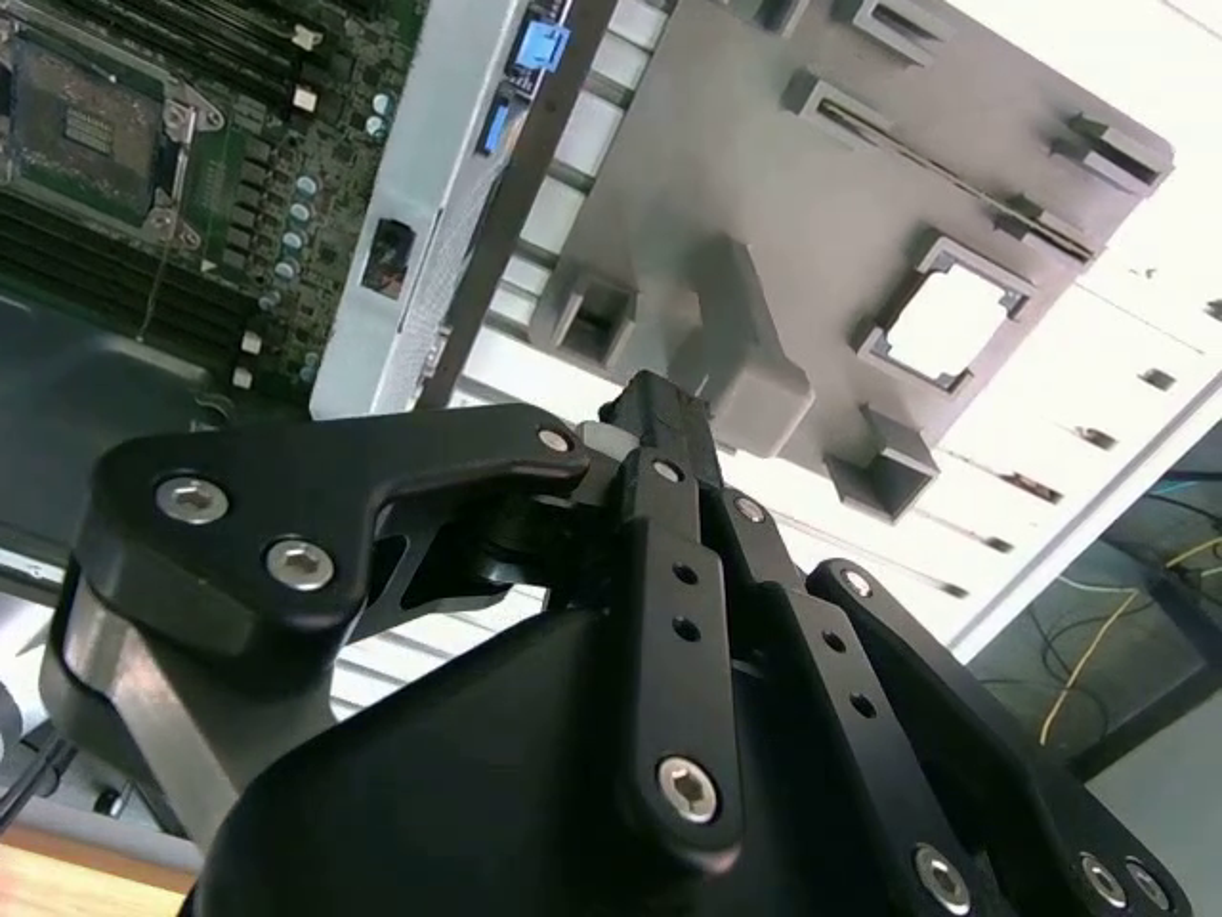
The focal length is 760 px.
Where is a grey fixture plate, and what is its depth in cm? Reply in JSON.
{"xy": [837, 220], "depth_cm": 33.7}
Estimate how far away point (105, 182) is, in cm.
32.5
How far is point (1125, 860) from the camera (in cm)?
8.3
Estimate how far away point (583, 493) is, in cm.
11.3
